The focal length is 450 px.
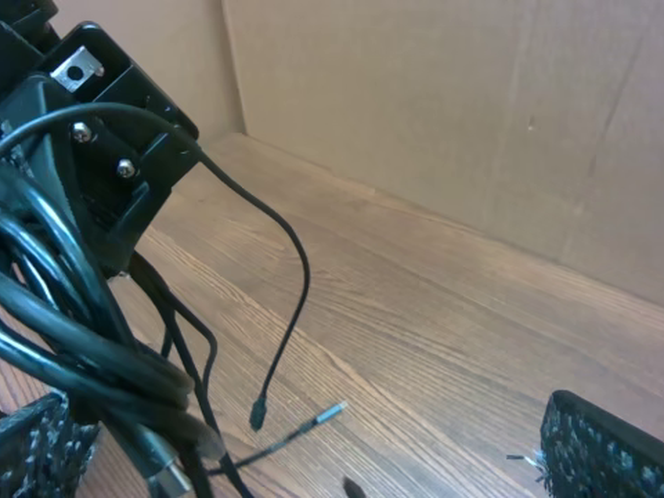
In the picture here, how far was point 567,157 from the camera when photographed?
66.3cm

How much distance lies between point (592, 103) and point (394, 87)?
33.0 centimetres

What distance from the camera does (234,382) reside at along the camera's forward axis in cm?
63.1

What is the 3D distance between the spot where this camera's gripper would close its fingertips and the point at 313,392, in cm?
54.1

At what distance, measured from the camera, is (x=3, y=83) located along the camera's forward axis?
17.4cm

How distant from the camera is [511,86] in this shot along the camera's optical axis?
26.25 inches

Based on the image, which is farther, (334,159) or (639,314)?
(334,159)

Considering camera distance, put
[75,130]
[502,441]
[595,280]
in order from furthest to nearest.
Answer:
[595,280], [502,441], [75,130]

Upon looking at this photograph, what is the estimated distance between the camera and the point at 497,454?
20.91 inches

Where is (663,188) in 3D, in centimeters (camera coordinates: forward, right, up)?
(59.9, 44.3, 8.1)

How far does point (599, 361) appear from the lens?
616 millimetres

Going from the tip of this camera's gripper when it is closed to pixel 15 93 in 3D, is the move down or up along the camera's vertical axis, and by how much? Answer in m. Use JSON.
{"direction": "up", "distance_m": 0.091}

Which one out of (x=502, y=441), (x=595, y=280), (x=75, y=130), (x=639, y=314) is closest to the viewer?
(x=75, y=130)

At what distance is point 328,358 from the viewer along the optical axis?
651 mm

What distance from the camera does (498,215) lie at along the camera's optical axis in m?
0.799

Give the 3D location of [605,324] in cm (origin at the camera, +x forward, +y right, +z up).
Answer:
(66.4, 40.3, -11.1)

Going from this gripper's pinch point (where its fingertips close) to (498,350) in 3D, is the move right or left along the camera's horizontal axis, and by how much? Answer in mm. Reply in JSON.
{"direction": "right", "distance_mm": 239}

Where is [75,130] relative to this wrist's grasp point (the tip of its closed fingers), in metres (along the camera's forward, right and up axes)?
(0.067, -0.093, 0.078)

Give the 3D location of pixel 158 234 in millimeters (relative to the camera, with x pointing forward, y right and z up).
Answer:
(907, -353, 30)

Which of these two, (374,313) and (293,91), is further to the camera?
(293,91)

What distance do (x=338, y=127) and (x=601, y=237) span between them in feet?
1.784

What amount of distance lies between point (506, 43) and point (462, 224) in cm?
33.4

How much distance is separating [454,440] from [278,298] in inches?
13.69

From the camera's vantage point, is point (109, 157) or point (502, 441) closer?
point (109, 157)

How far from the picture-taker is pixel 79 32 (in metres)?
0.178

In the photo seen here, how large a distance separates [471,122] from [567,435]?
0.725 metres

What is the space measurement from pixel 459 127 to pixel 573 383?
0.431m
